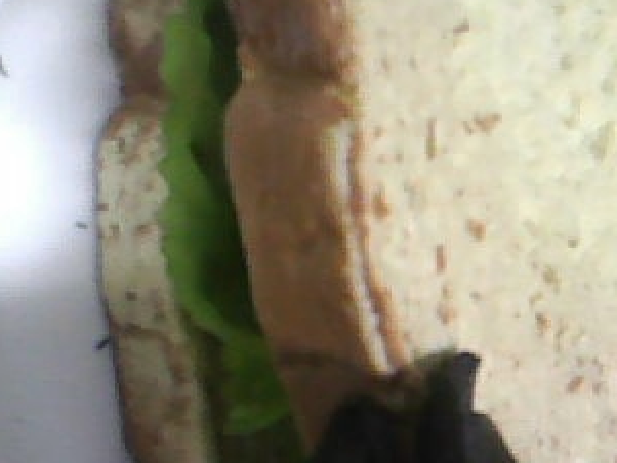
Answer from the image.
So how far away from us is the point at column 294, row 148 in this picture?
12.1 centimeters
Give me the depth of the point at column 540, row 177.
13.7 centimeters
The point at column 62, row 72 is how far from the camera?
15.0 centimeters
